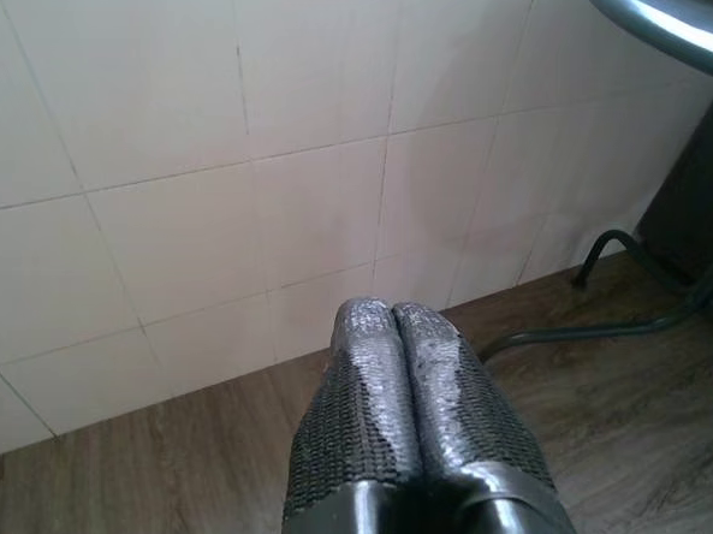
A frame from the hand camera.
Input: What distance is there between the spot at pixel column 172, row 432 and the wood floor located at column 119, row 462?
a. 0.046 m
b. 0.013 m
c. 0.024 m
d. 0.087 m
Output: d. 0.087 m
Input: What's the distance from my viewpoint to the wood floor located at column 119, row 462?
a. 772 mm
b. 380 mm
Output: a. 772 mm
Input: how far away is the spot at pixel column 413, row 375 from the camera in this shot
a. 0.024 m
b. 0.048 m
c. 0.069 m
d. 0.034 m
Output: c. 0.069 m
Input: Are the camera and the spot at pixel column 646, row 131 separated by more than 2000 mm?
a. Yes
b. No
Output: b. No
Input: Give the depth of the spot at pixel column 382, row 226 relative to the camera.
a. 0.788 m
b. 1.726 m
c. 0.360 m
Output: a. 0.788 m
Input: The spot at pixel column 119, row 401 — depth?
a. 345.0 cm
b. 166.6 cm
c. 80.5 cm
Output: c. 80.5 cm
